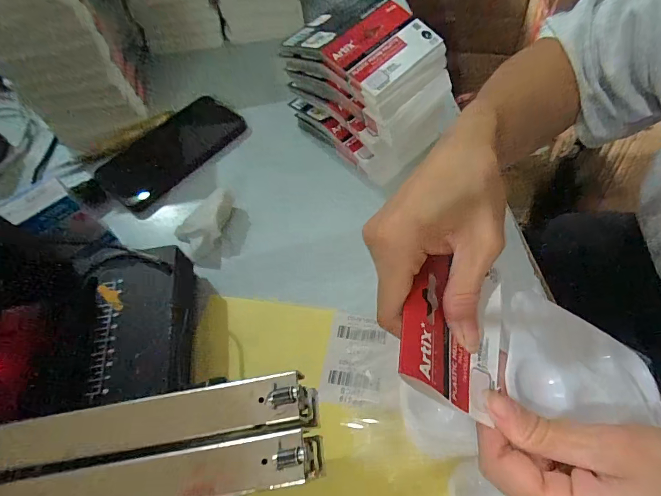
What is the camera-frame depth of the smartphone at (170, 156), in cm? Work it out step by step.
Edge pixels: (111, 197), (230, 108)
True size across the view ≈ 17.2 cm
Size in the image = √((230 - 111)² + (197 - 108)²) = 149 px
Focal length ≈ 370 px
Depth = focal length × true size / size in the image = 370 × 17.2 / 149 = 42.7 cm
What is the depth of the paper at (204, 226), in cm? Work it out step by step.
Edge pixels: (183, 250), (234, 199)
True size across the view ≈ 7.3 cm
Size in the image = √((234 - 183)² + (250 - 199)²) = 72 px
Depth = focal length × true size / size in the image = 370 × 7.3 / 72 = 37.5 cm
